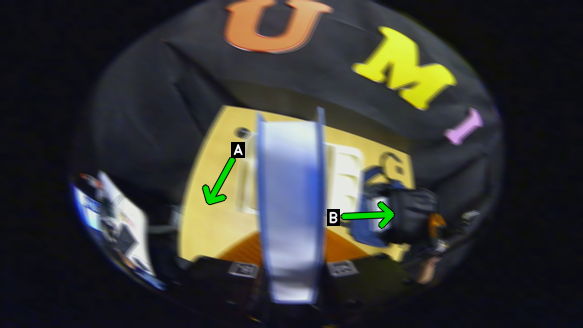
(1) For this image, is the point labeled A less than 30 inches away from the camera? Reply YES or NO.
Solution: YES
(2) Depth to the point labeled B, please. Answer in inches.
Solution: 18.4
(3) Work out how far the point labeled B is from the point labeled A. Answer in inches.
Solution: 27.7
